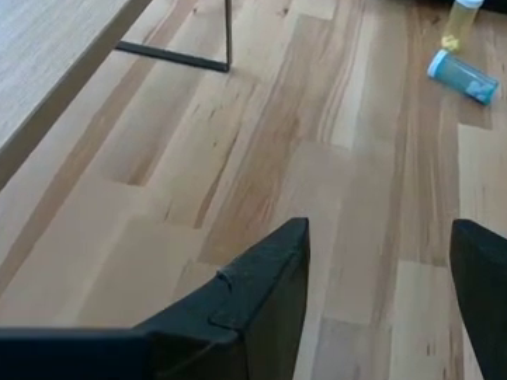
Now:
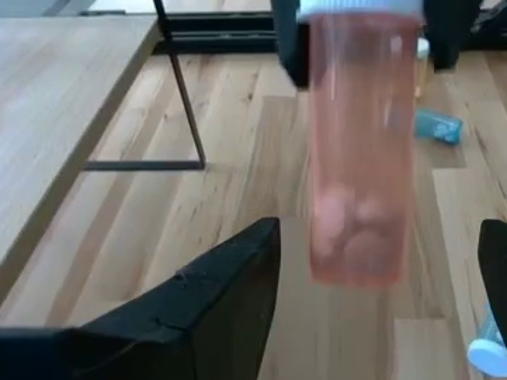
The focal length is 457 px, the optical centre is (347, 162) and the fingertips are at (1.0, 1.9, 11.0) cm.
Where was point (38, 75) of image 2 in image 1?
out of view
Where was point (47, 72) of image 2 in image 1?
out of view
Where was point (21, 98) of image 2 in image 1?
out of view
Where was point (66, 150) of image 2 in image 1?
[105, 18]
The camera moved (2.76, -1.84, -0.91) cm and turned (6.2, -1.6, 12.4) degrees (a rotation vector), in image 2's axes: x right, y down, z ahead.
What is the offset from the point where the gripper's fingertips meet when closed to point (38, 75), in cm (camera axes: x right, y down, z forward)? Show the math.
Same point in image 1: out of view, so can't triangulate
Estimated depth ≈ 26.2 cm
Right of the camera ≈ -17.9 cm
Down from the camera ≈ -5.1 cm
From the fingertips = (right, down, depth) − fingertips = (-17.9, -5.1, 26.2) − (1.0, 1.9, 11.0) = (-18.9, -7.0, 15.2) cm
Between the fingers? no
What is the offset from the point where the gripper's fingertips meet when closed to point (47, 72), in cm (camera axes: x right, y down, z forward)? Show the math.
Same point in image 1: out of view, so can't triangulate
Estimated depth ≈ 26.3 cm
Right of the camera ≈ -17.5 cm
Down from the camera ≈ -5.3 cm
From the fingertips = (right, down, depth) − fingertips = (-17.5, -5.3, 26.3) − (1.0, 1.9, 11.0) = (-18.5, -7.2, 15.3) cm
Between the fingers? no
